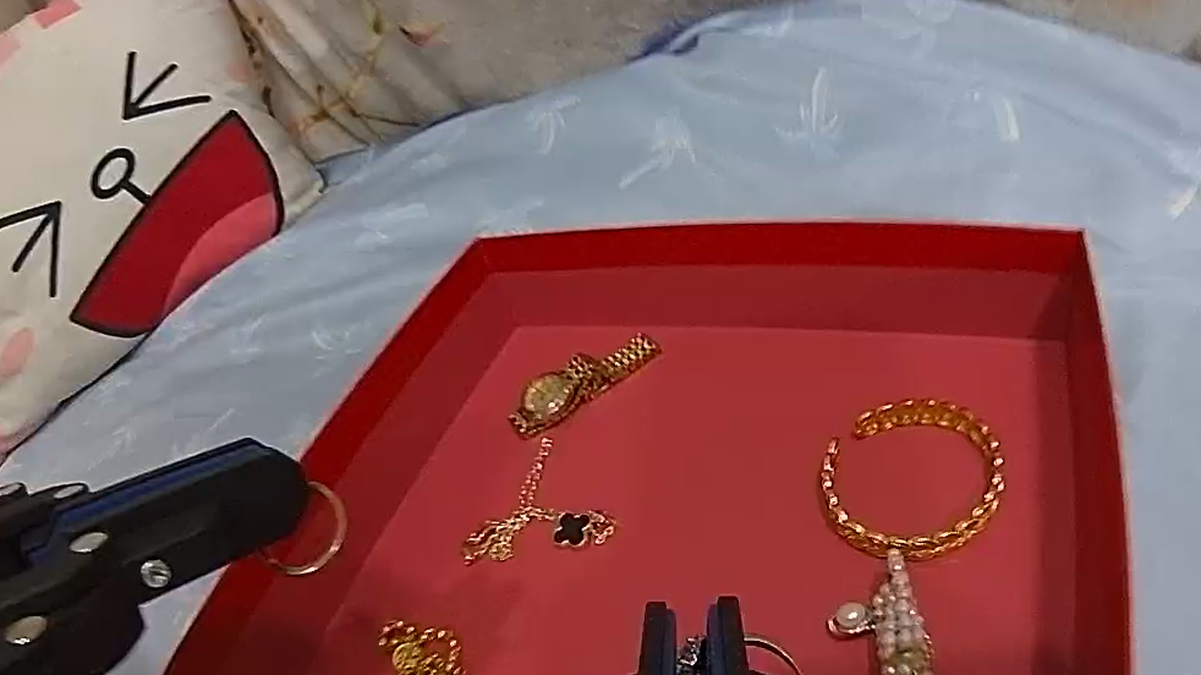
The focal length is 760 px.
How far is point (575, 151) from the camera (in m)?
0.41
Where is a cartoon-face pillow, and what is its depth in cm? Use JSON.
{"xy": [100, 195], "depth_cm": 39.0}
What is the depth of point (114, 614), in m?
0.09
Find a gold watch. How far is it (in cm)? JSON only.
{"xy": [565, 384], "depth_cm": 28.4}
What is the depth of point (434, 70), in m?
0.48
